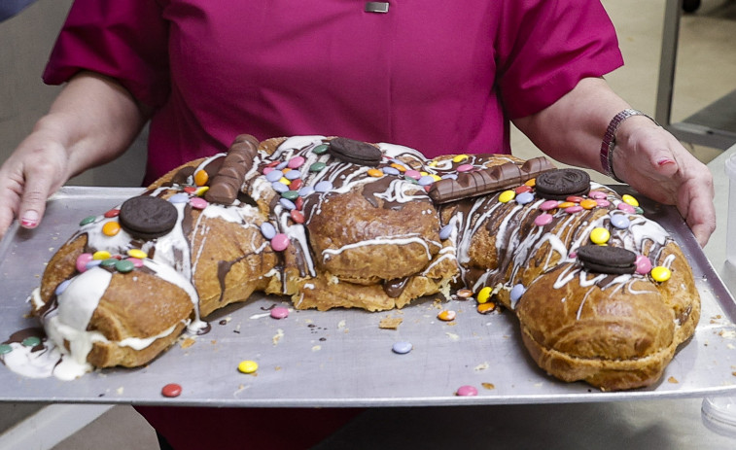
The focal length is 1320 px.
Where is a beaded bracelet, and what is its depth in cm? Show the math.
Location: (612, 140)
Opposite edges: (604, 172), (629, 108)
Size in the image = √((629 - 604)² + (172 - 108)²) = 69 px
True size ≈ 6.1 cm
Depth = focal length · true size / size in the image = 1320 · 6.1 / 69 = 116.7 cm
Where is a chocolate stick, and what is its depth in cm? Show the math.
Location: (487, 180)
Opposite edges: (429, 194), (551, 163)
Size in the image = √((551 - 429)² + (194 - 163)²) = 126 px
True size ≈ 10.2 cm
Depth = focal length · true size / size in the image = 1320 · 10.2 / 126 = 106.9 cm
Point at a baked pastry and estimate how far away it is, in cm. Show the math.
Location: (378, 252)
Opposite edges: (62, 247), (684, 261)
Size in the image = √((684 - 62)² + (261 - 247)²) = 622 px
True size ≈ 48.3 cm
Depth = focal length · true size / size in the image = 1320 · 48.3 / 622 = 102.5 cm
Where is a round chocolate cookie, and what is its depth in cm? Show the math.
Location: (148, 217)
Opposite edges: (119, 216), (176, 218)
Size in the image = √((176 - 119)² + (218 - 216)²) = 57 px
True size ≈ 4.4 cm
Depth = focal length · true size / size in the image = 1320 · 4.4 / 57 = 101.9 cm
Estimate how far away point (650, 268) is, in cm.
98.5
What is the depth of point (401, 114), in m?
1.179
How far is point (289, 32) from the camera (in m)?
1.139
